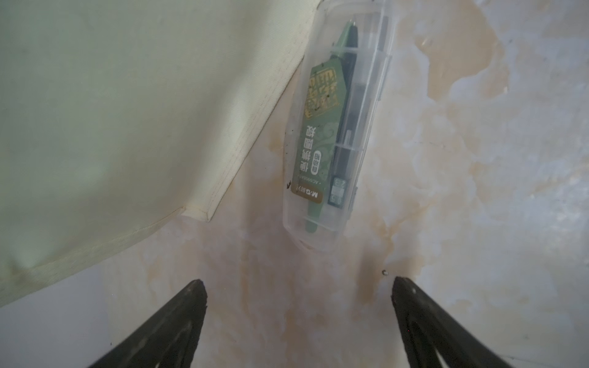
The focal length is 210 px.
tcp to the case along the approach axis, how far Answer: About 0.06m.
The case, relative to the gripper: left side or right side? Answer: Right.
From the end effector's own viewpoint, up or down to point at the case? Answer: Up.
